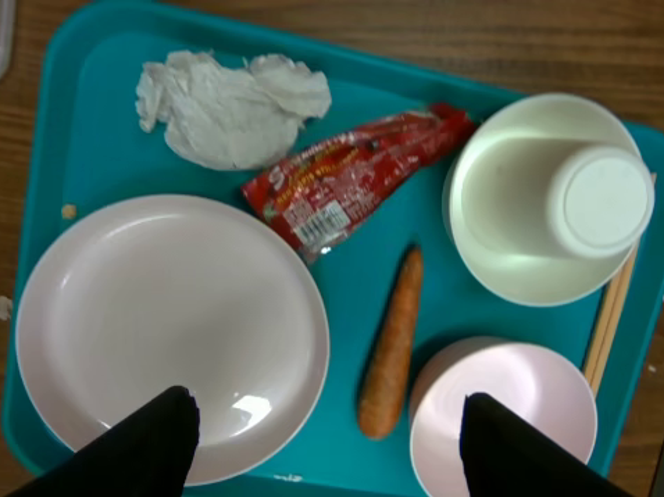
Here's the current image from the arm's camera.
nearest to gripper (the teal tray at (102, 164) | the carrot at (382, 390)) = carrot
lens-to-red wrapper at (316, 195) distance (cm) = 26.4
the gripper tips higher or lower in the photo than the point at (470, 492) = higher
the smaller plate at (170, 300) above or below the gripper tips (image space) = above
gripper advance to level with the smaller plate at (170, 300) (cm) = 17.1
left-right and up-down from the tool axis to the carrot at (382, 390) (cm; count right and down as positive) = (3.3, 13.3)
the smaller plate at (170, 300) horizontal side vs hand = left
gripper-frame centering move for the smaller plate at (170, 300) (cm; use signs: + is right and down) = (-10.1, 8.1)
